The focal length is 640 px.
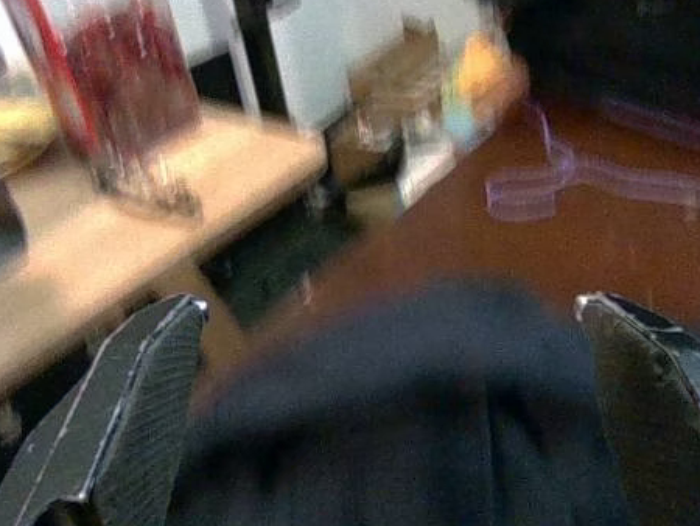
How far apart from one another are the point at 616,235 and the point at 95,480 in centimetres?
41.3

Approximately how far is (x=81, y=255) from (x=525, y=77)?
1.353 feet

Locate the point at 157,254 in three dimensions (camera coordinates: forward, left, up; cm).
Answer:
(47.0, 14.4, 0.7)

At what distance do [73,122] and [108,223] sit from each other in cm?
12.7

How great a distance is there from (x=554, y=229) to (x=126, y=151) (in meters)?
0.389

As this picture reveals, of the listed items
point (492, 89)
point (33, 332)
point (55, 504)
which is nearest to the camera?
point (55, 504)

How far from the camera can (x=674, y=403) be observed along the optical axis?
0.081 meters

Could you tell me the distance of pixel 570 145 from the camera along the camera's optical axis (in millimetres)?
515

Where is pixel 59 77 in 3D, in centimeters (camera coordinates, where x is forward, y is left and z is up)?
(54.6, 25.7, 16.4)

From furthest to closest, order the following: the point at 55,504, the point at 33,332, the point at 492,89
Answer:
1. the point at 492,89
2. the point at 33,332
3. the point at 55,504

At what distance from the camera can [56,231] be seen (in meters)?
0.517

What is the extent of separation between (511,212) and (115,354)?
0.405m

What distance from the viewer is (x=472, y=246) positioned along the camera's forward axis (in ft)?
1.426

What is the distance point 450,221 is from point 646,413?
0.376 metres

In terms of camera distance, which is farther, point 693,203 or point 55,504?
point 693,203

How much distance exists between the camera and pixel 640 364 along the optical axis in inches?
3.56

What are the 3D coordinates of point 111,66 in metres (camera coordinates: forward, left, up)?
(0.553, 0.214, 0.176)

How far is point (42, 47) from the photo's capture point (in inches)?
21.50

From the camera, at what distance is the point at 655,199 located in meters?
0.444

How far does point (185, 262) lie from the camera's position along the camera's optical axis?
1.576 ft

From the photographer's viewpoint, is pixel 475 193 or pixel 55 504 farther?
pixel 475 193

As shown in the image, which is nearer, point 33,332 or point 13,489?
point 13,489

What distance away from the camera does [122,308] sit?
0.453 metres
